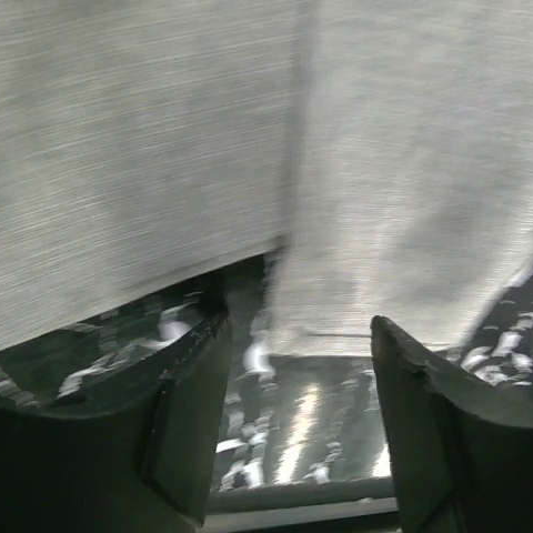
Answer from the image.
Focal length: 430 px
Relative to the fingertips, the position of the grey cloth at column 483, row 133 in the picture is higher.
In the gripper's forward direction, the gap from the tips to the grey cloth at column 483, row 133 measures 5.6 cm.
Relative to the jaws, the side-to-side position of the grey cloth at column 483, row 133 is 6.4 cm to the right.
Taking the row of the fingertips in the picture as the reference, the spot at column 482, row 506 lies below it.
